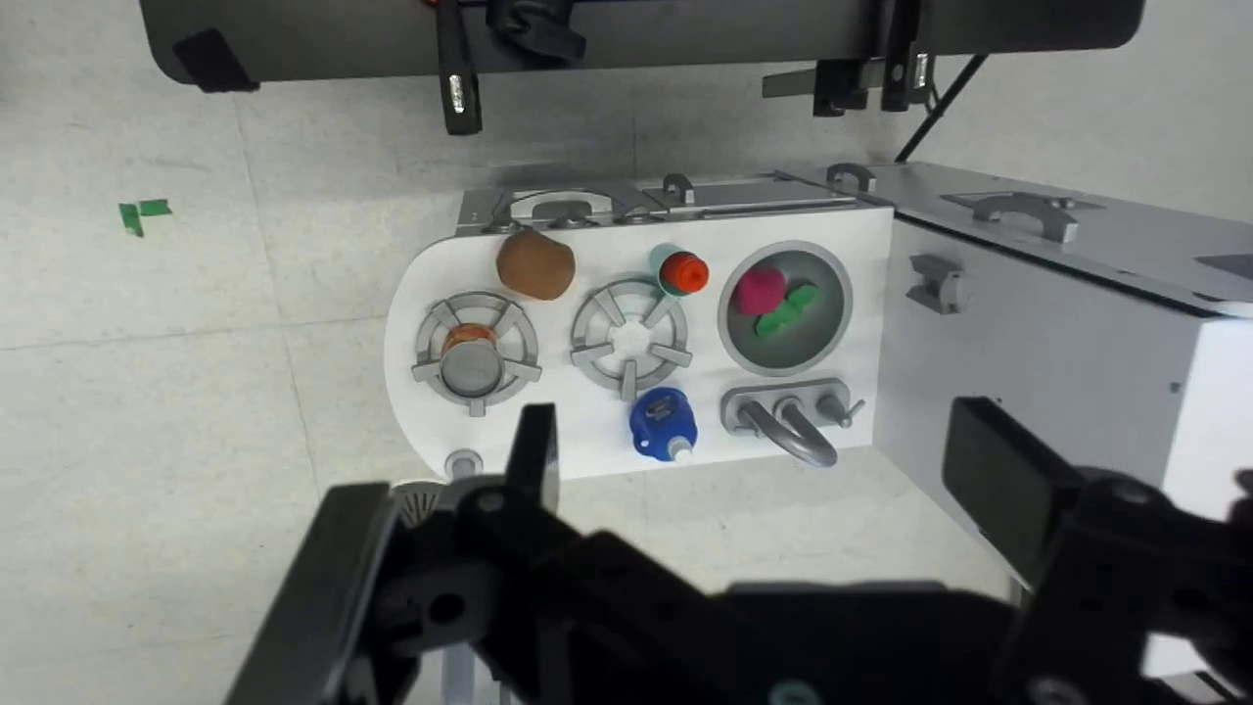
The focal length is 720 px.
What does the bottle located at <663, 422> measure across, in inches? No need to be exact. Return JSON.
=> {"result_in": 3}
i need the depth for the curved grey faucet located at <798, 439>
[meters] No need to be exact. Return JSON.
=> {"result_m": 0.80}
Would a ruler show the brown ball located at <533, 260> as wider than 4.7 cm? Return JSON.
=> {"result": true}
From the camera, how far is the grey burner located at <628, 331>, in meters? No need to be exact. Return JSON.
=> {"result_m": 0.80}
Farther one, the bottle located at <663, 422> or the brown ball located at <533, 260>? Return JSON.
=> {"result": "bottle"}
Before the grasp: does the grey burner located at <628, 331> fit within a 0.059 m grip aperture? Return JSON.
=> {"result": false}
